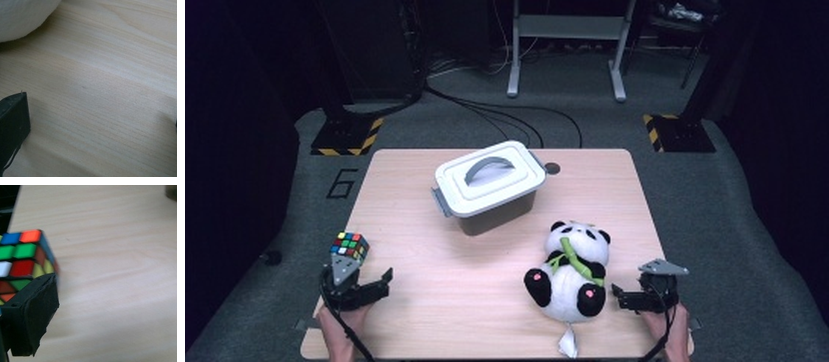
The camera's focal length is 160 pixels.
Along the camera's viewing axis, the puzzle cube at pixel (7, 268) is 13 cm out.
Judging by eye, the spot at (163, 295) is 16 cm from the camera.
Measured from the camera, the farther of the spot at (131, 209) and the spot at (1, 214) is the spot at (1, 214).
The estimated depth of the spot at (29, 300) from the camera is 7 cm.
In the real scene, the spot at (29, 300) and the puzzle cube at pixel (7, 268) are separated by 7 cm, point to point.
Of the spot at (145, 243) and the spot at (15, 287), the one farther from the camera is the spot at (145, 243).
The actual distance between the spot at (163, 295) and the spot at (1, 214) is close to 166 cm.
The estimated depth of the spot at (71, 211) from the camera is 28 cm.
